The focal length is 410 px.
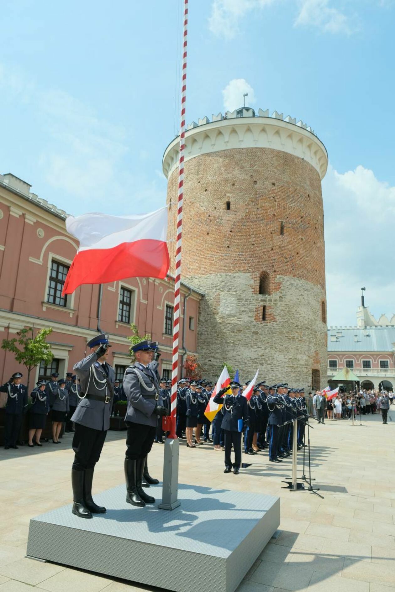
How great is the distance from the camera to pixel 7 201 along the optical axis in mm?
14094

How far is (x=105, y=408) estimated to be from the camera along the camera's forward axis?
4848 millimetres

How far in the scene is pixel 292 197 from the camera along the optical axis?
29.3 m

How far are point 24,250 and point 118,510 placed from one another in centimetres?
1215

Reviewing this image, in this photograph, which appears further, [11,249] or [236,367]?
[236,367]

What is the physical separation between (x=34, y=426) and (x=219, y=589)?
890 centimetres

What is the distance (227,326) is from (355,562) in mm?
23601

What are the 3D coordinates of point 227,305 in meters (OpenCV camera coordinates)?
(2.04, 0.62, 28.00)

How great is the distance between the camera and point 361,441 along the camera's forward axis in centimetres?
1535

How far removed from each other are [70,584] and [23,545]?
1.07 meters

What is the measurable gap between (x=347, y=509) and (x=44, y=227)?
45.3 feet

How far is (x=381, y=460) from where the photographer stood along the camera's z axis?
11180 mm

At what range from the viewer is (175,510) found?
4.66 m

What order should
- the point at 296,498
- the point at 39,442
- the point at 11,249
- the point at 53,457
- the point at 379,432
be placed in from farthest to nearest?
the point at 379,432 → the point at 11,249 → the point at 39,442 → the point at 53,457 → the point at 296,498

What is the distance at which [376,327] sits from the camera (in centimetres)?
6975

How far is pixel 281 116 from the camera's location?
99.0ft

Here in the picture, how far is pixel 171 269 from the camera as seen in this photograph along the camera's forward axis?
3164 cm

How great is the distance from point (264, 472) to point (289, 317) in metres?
19.8

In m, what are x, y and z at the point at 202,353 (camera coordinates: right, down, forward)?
(0.38, 3.96, 28.38)

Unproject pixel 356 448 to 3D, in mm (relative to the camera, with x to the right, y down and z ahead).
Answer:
(5161, 4953, 13336)

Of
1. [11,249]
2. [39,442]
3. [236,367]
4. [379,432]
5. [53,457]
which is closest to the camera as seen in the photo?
[53,457]

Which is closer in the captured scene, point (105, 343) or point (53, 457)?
point (105, 343)

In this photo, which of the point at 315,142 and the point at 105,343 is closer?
the point at 105,343
